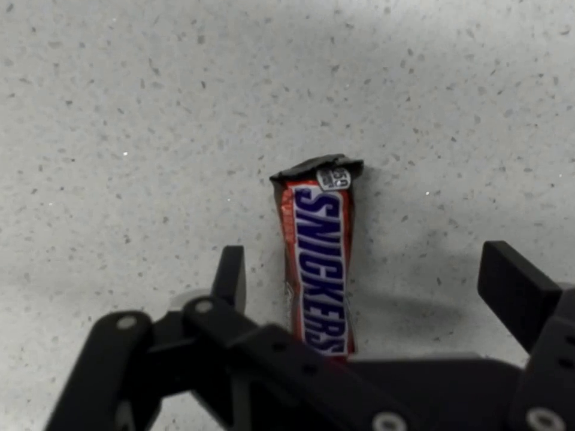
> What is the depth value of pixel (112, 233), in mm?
approx. 194 mm
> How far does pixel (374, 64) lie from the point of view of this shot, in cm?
approx. 17.1 cm
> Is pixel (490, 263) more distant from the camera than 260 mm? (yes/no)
no
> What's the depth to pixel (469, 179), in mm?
approx. 185 mm
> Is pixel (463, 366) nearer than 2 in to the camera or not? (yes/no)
no
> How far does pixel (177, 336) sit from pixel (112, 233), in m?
approx. 0.101 m
